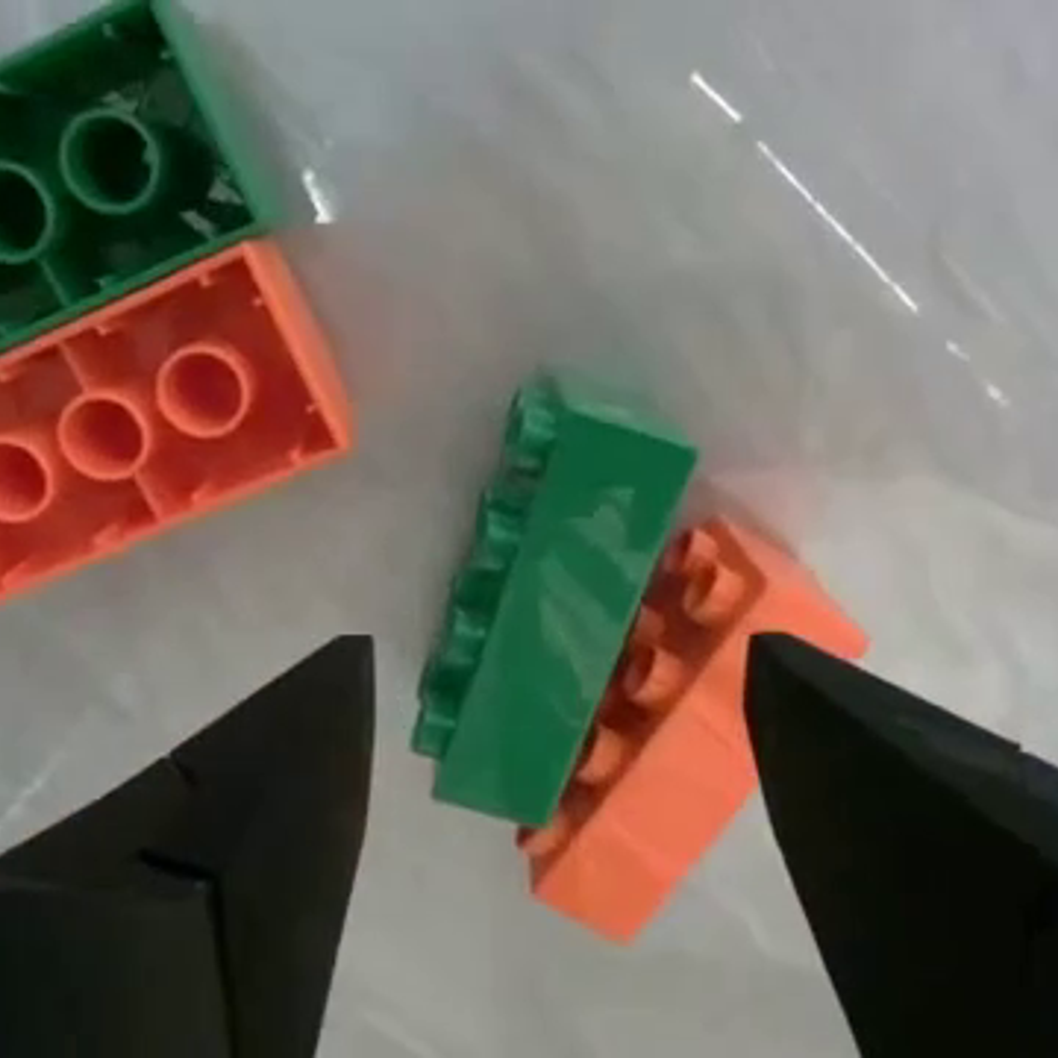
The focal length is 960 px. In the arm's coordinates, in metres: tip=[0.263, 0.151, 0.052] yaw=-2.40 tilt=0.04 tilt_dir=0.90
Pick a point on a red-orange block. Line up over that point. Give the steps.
Red-orange block: pixel (692, 736)
Spot straight below the gripper: (577, 593)
Offset right in the image ≈ 0.017 m
Offset up in the image ≈ -0.024 m
Image right, in the arm's axes = (cos(yaw), sin(yaw)) = (cos(-2.40), sin(-2.40)) = (-0.737, -0.675)
Image up, in the arm's axes = (-sin(yaw), cos(yaw)) = (0.675, -0.737)
Move = offset right * image right + offset up * image up = 0.017 * (-0.737, -0.675) + (-0.024) * (0.675, -0.737) = (-0.029, 0.006) m
Target = tip + move = (0.263, 0.151) + (-0.029, 0.006) = (0.234, 0.157) m
Distance to move = sqrt((-0.029)^2 + 0.006^2) = 0.030 m
Lined up to begin with (within 0.02 m)? 0.030 >= 0.02, so no
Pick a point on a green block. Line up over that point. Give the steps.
Green block: pixel (545, 606)
Spot straight below the gripper: (577, 593)
Offset right in the image ≈ -0.005 m
Offset up in the image ≈ -0.002 m
Image right, in the arm's axes = (cos(yaw), sin(yaw)) = (cos(-2.40), sin(-2.40)) = (-0.737, -0.675)
Image up, in the arm's axes = (-sin(yaw), cos(yaw)) = (0.675, -0.737)
Move = offset right * image right + offset up * image up = -0.005 * (-0.737, -0.675) + (-0.002) * (0.675, -0.737) = (0.002, 0.005) m
Target = tip + move = (0.263, 0.151) + (0.002, 0.005) = (0.265, 0.156) m
Distance to move = sqrt(0.002^2 + 0.005^2) = 0.005 m
Lined up to begin with (within 0.02 m)? 0.005 < 0.02, so yes
